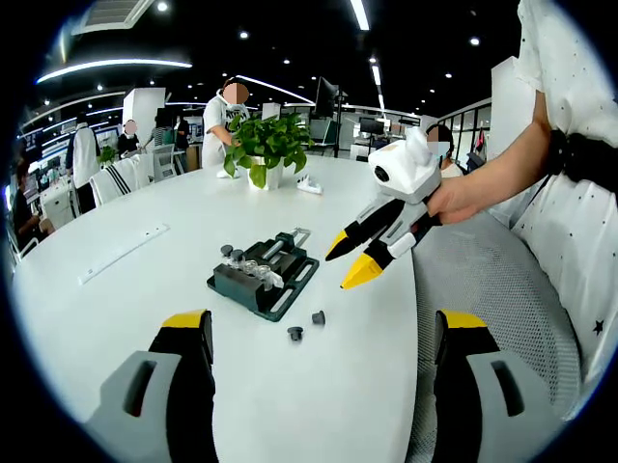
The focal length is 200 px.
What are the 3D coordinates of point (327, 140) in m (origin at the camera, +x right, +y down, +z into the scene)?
(0.082, -0.830, 1.837)

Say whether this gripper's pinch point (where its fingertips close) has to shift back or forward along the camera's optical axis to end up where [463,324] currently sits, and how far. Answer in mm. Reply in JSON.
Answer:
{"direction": "back", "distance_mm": 44}

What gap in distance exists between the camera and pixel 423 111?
4.622 meters

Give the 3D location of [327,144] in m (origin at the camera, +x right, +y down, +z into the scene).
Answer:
(0.081, -0.785, 1.830)

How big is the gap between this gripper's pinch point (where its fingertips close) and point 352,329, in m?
0.150

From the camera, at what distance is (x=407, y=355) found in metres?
0.197

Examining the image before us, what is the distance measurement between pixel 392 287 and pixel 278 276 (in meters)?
0.189

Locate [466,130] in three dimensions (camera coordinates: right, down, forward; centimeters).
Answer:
(333.9, -217.4, 333.3)

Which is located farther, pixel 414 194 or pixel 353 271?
pixel 353 271

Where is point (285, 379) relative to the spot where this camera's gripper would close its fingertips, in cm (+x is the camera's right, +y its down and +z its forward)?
(-3.9, 10.2, 5.2)

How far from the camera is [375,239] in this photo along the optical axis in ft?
0.794

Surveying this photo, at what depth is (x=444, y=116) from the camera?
449.5cm

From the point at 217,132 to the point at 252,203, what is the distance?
3.419 feet

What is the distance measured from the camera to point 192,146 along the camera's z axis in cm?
379.0

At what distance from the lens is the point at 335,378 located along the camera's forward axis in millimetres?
173

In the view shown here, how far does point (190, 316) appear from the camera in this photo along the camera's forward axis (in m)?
0.081

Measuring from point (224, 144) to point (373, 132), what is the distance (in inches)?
133.64

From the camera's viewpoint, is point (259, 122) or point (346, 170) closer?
point (259, 122)

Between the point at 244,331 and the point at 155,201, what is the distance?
0.683 m

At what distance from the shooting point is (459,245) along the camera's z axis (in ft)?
1.144

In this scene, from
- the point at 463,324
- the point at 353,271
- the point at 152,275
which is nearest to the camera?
the point at 463,324

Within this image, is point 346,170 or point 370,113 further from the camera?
point 370,113

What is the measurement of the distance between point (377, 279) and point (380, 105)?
5976 mm

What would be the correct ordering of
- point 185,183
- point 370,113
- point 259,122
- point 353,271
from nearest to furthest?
point 353,271, point 259,122, point 185,183, point 370,113

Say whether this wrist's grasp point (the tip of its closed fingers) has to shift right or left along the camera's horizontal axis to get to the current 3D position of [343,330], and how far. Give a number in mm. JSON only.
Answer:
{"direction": "right", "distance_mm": 27}

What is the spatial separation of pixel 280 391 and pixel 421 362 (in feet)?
0.576

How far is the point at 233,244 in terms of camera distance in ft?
1.295
